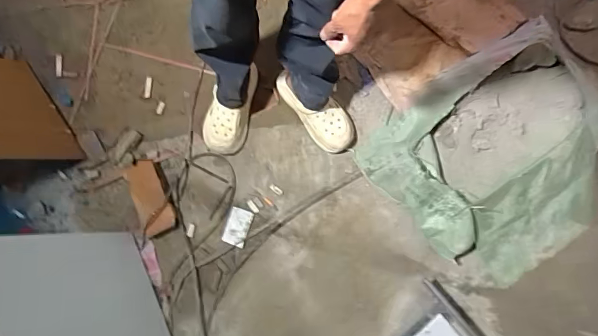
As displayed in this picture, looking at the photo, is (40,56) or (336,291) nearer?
(336,291)

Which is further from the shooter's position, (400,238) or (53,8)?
(53,8)

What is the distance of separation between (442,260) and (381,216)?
18.5 centimetres

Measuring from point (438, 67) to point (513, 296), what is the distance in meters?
0.679

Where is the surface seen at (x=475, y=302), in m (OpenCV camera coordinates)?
(0.443, 0.338, 1.015)

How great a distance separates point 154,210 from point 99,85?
0.416 meters

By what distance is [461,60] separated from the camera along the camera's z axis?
1.159 metres

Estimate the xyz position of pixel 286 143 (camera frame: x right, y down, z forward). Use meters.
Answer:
(-0.035, -0.070, 1.142)

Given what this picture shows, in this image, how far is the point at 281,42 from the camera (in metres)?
0.912

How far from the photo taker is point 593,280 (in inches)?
41.00

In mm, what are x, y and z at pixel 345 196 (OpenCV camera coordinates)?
(127, 76, 1090)

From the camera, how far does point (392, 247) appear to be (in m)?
1.042

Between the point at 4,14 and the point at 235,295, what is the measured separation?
1.053m

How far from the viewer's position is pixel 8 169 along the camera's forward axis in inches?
40.91

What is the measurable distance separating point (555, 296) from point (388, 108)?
2.187 feet

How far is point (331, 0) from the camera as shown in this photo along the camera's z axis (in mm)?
706

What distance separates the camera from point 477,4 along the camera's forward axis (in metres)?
1.220

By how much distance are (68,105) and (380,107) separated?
34.86 inches

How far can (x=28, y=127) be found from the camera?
1012 mm

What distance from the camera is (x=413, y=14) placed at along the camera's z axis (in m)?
1.224
